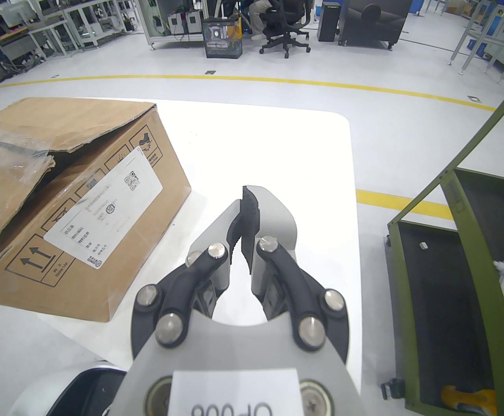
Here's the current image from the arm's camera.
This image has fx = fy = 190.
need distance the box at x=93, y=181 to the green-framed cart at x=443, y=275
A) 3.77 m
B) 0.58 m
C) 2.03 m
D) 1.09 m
D
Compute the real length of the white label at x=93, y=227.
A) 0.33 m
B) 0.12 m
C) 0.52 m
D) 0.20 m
B
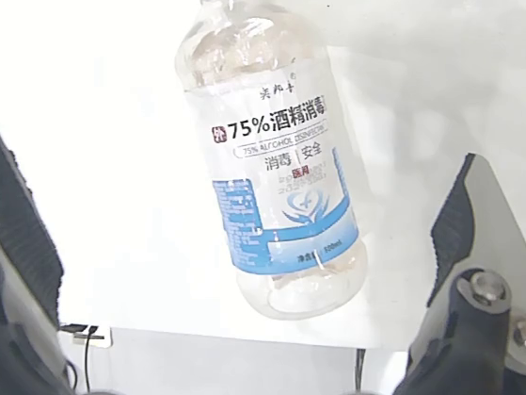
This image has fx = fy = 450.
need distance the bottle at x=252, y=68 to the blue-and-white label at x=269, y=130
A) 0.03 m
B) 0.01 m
A
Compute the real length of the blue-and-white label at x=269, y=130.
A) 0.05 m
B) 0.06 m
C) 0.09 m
C
